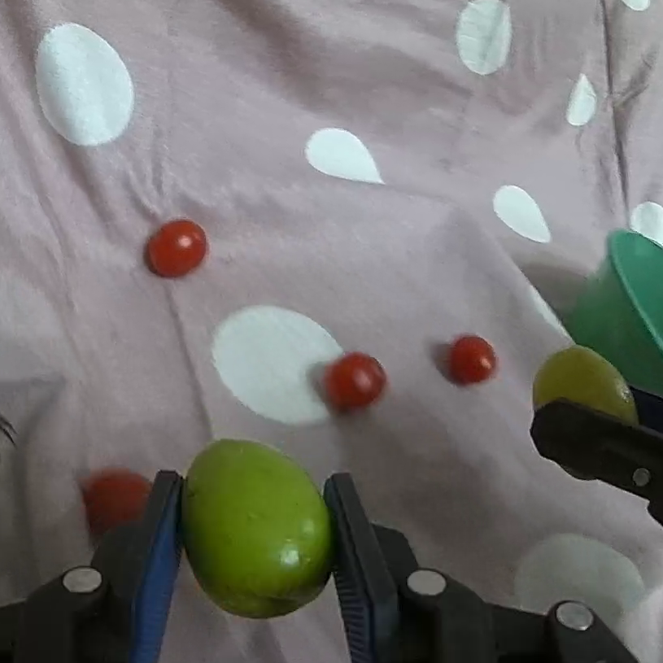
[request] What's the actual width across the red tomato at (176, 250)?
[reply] Roughly 3.4 cm
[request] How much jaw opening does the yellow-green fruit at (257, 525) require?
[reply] Roughly 3.1 cm
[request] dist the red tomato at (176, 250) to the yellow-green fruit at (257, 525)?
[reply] Roughly 18.7 cm
